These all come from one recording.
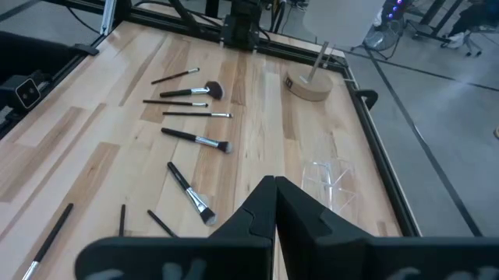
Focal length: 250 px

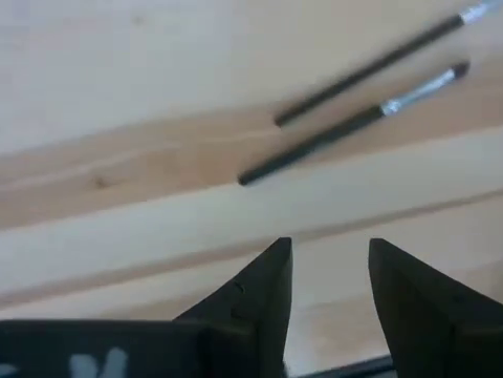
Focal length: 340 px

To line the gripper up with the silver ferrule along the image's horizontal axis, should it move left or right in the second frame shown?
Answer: Right.
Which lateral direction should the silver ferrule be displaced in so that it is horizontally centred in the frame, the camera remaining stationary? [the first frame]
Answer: Right.
